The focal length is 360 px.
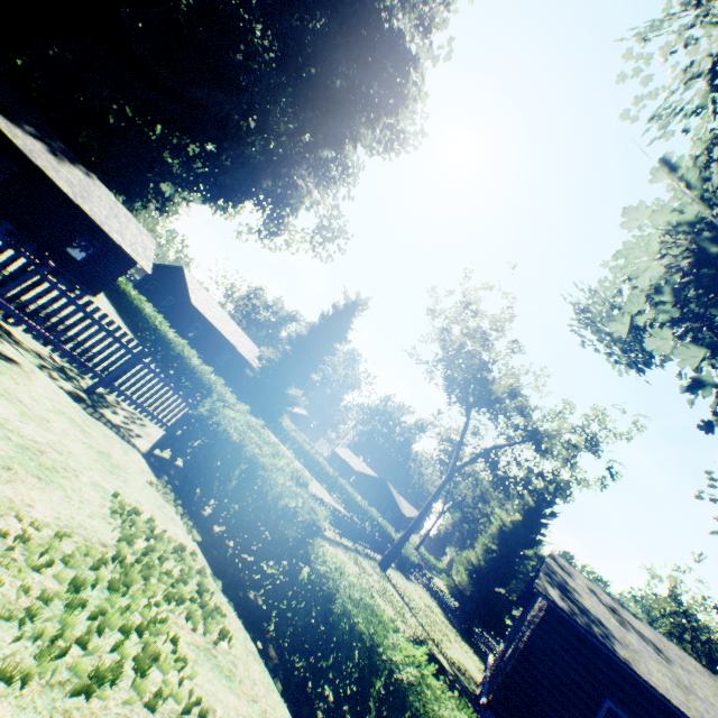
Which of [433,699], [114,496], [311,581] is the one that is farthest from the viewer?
[311,581]

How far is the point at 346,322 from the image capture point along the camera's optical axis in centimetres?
4384

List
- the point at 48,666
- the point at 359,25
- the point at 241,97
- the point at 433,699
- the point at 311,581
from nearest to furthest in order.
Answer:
the point at 48,666 → the point at 433,699 → the point at 311,581 → the point at 359,25 → the point at 241,97

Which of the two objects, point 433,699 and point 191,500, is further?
point 191,500

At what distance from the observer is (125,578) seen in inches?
109

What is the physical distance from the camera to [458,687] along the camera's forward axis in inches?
569

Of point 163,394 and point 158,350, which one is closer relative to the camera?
point 163,394

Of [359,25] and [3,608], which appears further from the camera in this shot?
[359,25]

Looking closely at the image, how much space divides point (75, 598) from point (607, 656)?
1375 centimetres

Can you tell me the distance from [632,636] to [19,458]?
1622cm

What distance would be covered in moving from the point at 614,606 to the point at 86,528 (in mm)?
17643

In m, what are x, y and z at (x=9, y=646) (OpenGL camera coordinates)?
(-1.57, -1.29, -1.61)

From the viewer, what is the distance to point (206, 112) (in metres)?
17.0

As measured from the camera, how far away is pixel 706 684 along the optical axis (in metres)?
11.2

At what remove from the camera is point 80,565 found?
2.48m

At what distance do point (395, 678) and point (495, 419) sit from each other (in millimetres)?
31578

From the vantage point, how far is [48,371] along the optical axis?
7379 millimetres

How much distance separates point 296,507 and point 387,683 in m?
3.23

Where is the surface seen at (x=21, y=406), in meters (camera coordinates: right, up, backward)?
(-3.87, -0.55, -4.12)

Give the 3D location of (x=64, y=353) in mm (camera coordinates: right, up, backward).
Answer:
(-6031, 103, -7352)

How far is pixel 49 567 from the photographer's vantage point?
89.6 inches

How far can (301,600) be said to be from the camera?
6238mm

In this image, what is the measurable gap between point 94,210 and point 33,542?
26303mm
